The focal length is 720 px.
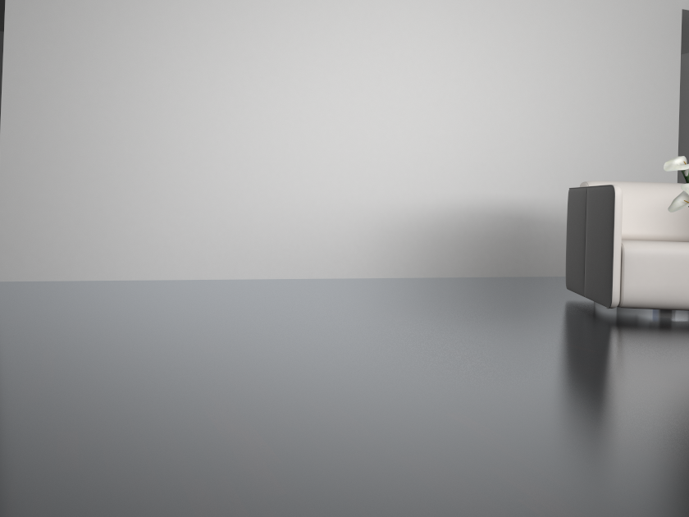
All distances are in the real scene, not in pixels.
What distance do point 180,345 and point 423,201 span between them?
116 inches

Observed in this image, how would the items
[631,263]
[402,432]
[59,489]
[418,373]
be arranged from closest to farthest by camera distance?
[59,489]
[402,432]
[418,373]
[631,263]

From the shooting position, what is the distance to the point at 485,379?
7.42 ft

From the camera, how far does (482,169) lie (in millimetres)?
5387

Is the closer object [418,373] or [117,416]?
[117,416]

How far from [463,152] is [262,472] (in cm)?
418

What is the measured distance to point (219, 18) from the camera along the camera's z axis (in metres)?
4.57

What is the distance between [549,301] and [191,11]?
112 inches

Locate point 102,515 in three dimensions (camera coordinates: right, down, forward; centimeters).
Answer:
(-40, 42, 123)

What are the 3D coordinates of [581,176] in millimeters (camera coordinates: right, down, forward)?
(1885, -658, 5724)

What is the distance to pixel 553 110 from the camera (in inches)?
220

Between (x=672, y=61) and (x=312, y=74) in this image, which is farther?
(x=672, y=61)

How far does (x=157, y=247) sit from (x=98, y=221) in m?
0.39

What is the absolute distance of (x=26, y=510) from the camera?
1.24 metres

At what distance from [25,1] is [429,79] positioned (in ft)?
8.89

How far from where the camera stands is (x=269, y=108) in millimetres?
4746

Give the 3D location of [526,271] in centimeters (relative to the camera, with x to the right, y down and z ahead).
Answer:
(140, 9, 560)

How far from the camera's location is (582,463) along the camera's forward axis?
61.3 inches

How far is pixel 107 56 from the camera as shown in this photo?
434 cm

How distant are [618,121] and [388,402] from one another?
15.3 feet

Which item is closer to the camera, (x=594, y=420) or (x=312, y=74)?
(x=594, y=420)

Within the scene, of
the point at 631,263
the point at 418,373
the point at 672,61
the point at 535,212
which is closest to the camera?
the point at 418,373

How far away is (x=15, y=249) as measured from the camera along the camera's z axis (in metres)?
4.26
